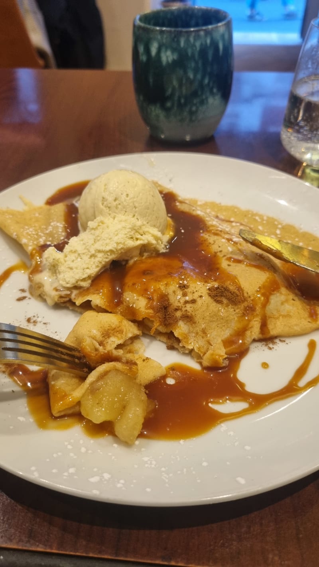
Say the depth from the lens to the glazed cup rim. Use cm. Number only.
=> 47.4
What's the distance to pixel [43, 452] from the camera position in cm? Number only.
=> 27.6
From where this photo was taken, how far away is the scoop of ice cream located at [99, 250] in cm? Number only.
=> 36.4
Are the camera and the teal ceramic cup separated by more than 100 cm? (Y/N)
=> N.
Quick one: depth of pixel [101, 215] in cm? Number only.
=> 38.6
